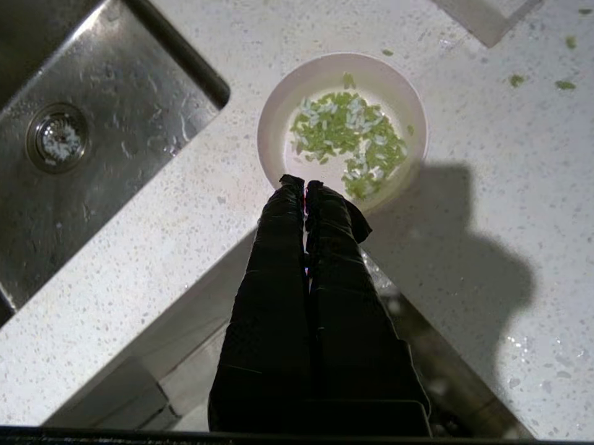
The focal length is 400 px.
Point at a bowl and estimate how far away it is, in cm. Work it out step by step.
Position in the image: (315, 79)
Edge pixels: (264, 105), (425, 151)
Span in the image = √((425 - 264)² + (151 - 105)²) = 167 px
True span ≈ 11.9 cm
Distance from the camera = focal length × true span / span in the image = 400 × 11.9 / 167 = 28.5 cm
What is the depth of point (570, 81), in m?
0.292
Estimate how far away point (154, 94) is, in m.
0.610
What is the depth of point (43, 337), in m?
0.389
